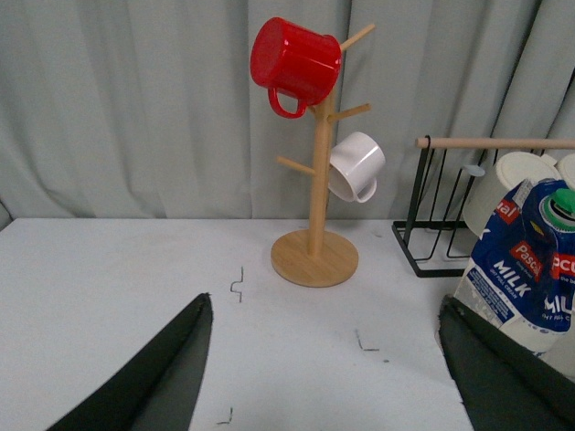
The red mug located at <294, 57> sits 35 cm from the camera.
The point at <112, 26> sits 44 cm from the camera.
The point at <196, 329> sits 8 cm from the camera.
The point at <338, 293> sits 48 cm from the camera.
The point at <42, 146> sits 53 cm from the camera.
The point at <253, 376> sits 37 cm from the camera.
